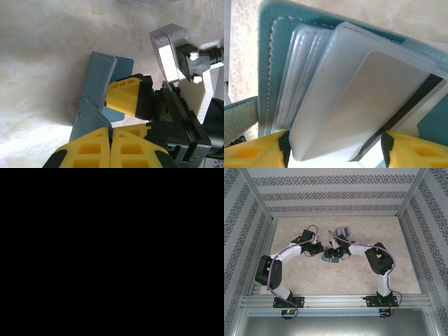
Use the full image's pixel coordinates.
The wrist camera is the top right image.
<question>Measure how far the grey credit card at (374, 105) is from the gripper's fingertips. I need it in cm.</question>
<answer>3.7 centimeters</answer>
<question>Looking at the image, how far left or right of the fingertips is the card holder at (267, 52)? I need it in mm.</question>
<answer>29 millimeters to the left</answer>
